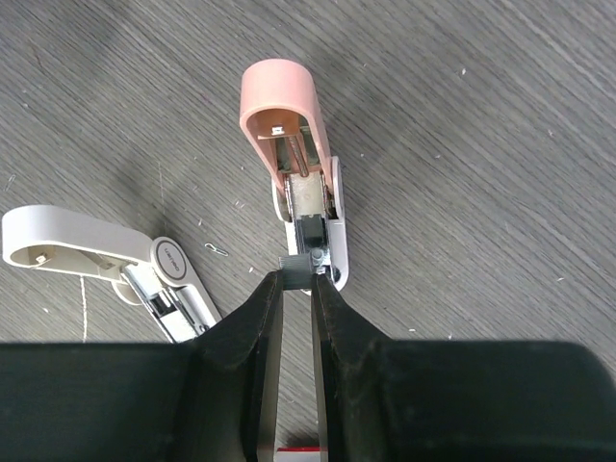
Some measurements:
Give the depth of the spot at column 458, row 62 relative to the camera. About 155 millimeters from the camera.
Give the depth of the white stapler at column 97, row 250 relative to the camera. About 144 millimeters from the camera.
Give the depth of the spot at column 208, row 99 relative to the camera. About 173 millimeters from the camera.
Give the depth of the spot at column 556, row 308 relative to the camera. About 175 millimeters from the camera.
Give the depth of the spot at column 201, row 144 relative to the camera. About 179 millimeters from the camera.
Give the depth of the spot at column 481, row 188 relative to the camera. About 166 millimeters from the camera.
